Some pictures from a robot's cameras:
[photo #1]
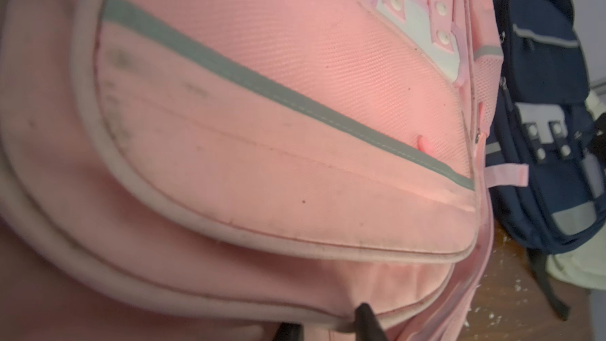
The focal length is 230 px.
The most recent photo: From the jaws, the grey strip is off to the left as seen in the photo.
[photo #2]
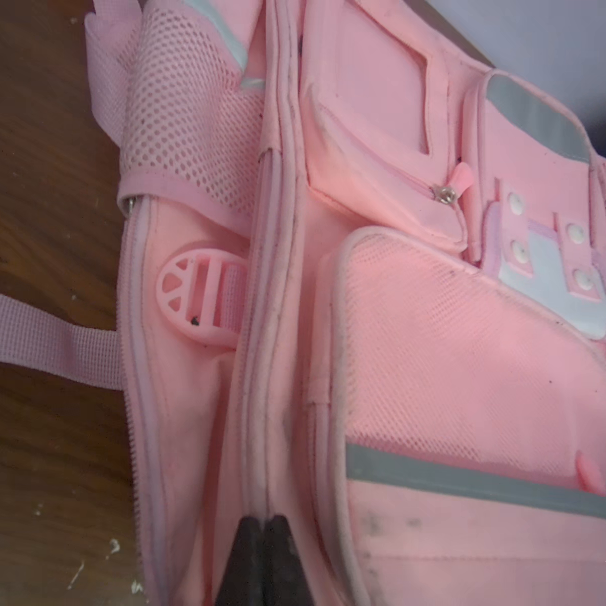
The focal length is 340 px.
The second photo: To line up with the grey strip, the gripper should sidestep right.
